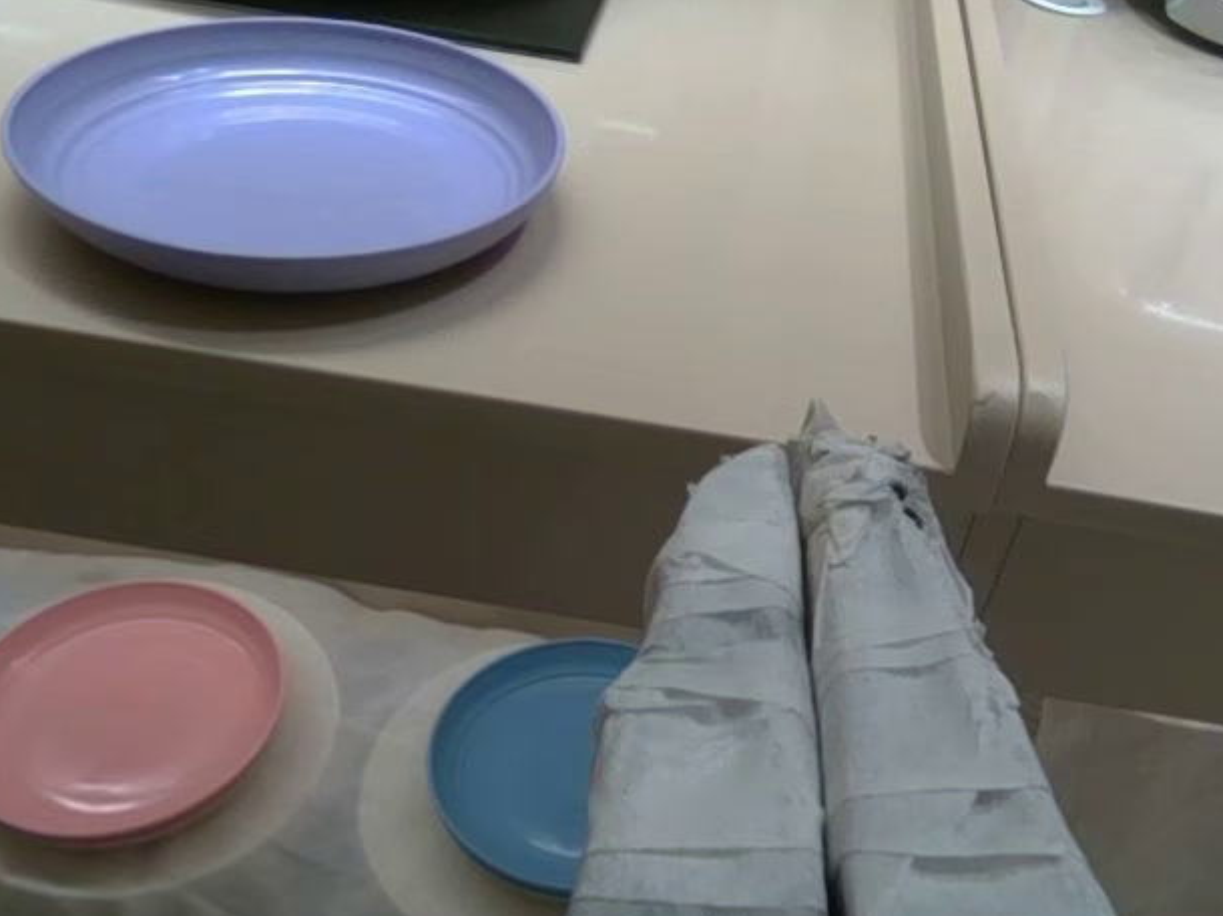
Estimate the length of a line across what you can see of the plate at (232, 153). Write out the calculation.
Real size ≈ 19.7 cm
Edges: (2, 142), (561, 170)
Apparent size = √((561 - 2)² + (170 - 142)²) = 560 px
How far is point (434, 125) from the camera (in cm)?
53.2
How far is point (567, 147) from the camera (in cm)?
54.2
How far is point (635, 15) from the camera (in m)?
0.656
